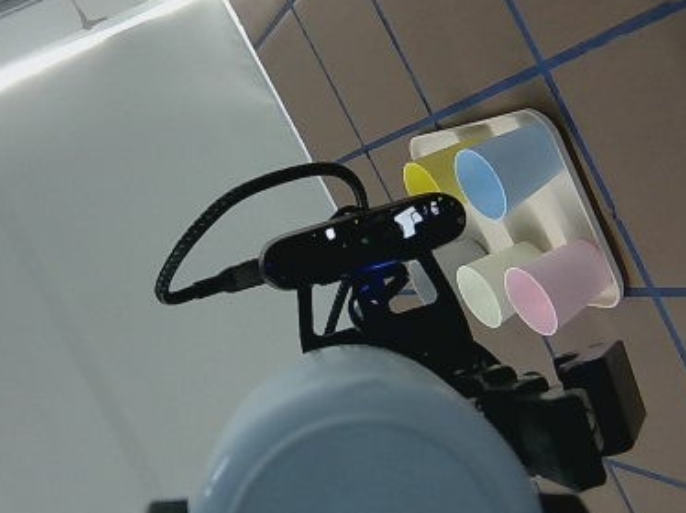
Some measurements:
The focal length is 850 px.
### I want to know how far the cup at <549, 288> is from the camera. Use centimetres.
82.0 cm

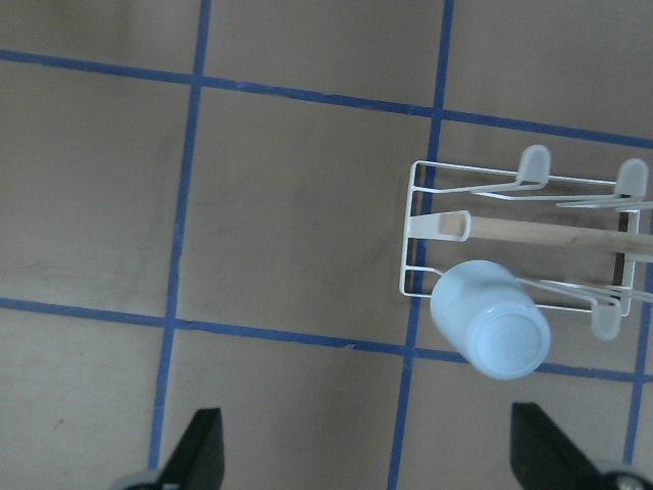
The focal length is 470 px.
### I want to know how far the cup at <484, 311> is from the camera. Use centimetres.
32.2 cm

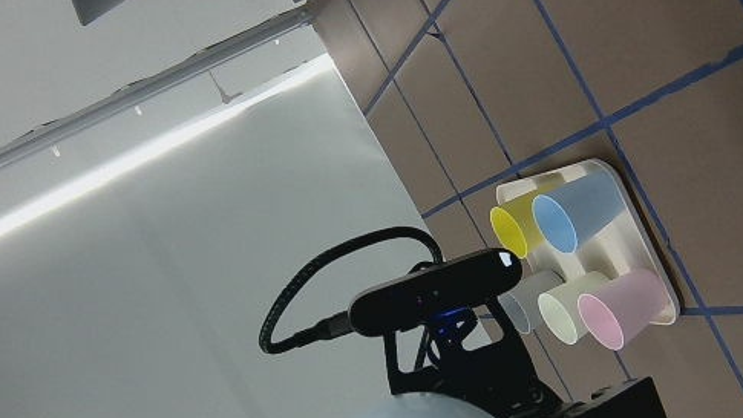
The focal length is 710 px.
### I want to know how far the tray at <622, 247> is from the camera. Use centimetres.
86.8 cm

